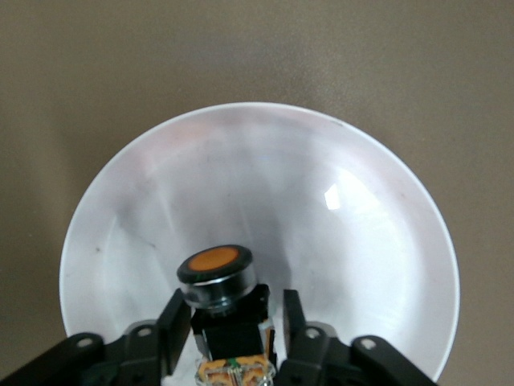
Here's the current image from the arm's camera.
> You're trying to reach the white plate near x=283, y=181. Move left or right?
right
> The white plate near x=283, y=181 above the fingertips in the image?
yes
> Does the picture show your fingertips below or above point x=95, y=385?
above
